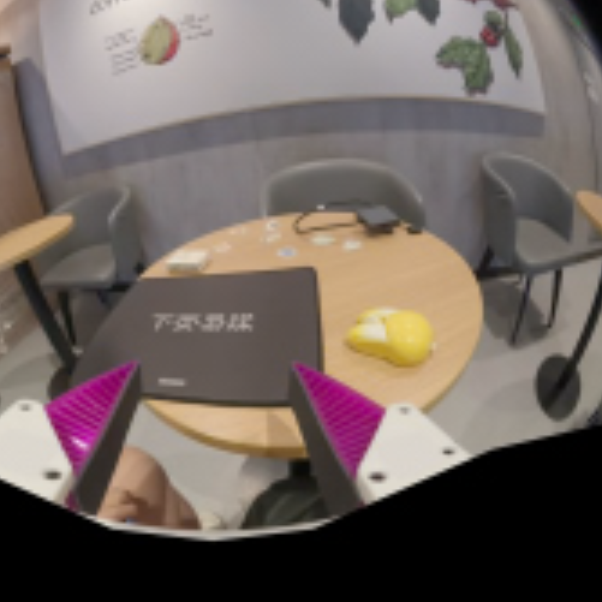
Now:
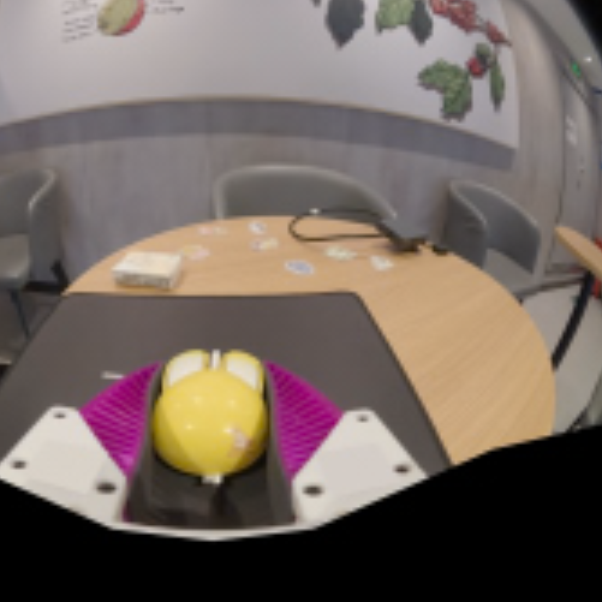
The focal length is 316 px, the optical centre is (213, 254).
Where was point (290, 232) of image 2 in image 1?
[293, 227]
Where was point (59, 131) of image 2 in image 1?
[127, 152]
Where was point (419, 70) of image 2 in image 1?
[436, 50]
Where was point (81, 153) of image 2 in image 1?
[149, 169]
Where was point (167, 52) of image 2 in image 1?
[207, 73]
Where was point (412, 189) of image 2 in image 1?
[450, 167]
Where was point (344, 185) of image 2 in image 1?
[377, 173]
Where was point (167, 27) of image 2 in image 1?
[202, 50]
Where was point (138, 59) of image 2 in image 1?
[184, 83]
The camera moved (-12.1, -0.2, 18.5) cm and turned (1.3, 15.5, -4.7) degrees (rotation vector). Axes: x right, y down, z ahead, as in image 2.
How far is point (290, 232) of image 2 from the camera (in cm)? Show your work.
In image 1: (293, 227)
Lens distortion: small
Corrected for the turn = (293, 227) rotated by (-1.3, -15.5, 4.7) degrees = (207, 238)
Shift in x = 207 − 290 = -83 px
Pixels from centre = 207 − 213 = -6 px
Depth = (focal length × move right − pixels from centre × move ahead) / shift = (316 × (-12.1) − (-6) × 18.5) / (-83) = (-3823.6 − (-111)) / (-83) = -3712.6 / (-83) = 44.7 cm
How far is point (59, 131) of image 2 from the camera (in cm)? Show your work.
In image 1: (127, 152)
Lens distortion: too large to triangulate
Depth by eye ≈ 129.9 cm
